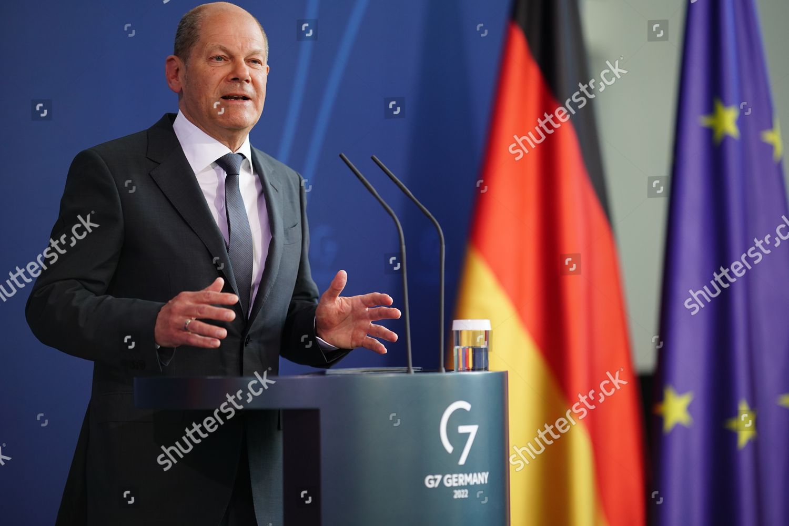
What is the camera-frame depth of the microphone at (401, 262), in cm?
938.2
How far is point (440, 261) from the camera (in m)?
9.416
